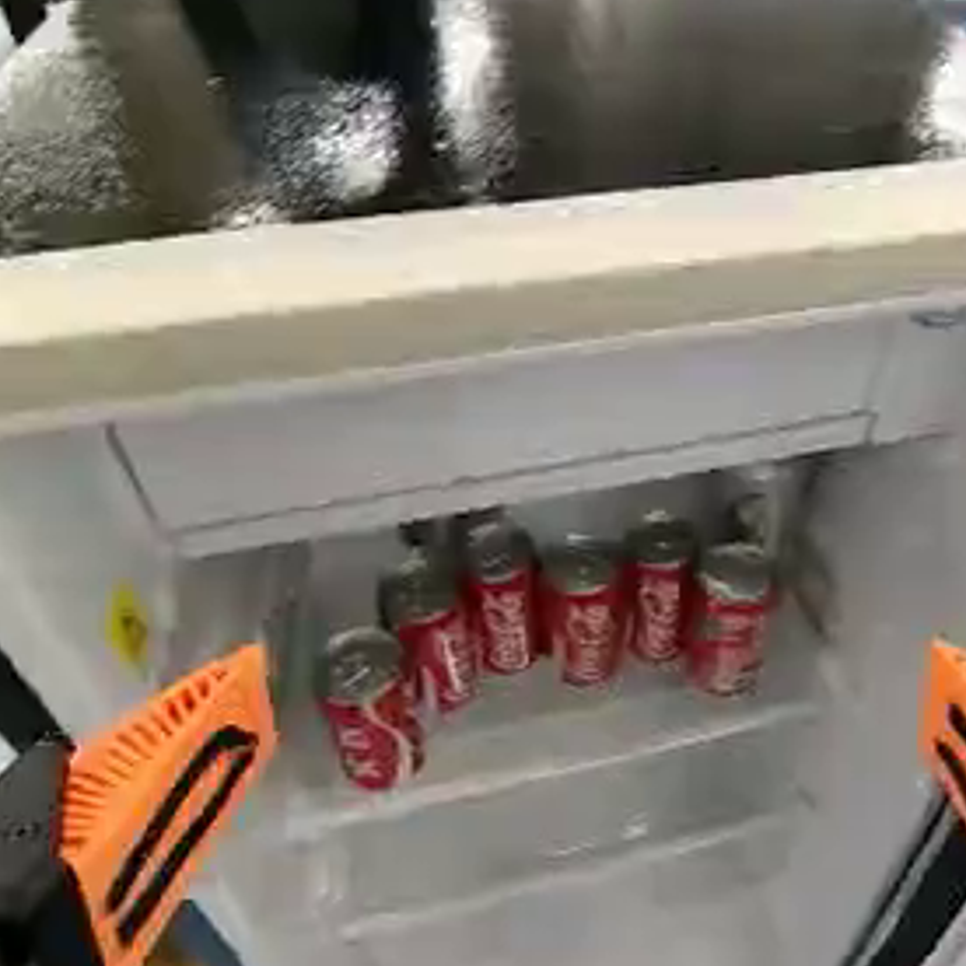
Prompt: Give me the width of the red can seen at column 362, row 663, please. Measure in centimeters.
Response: 4.7 cm

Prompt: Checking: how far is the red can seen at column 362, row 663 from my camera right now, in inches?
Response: 19.5 in

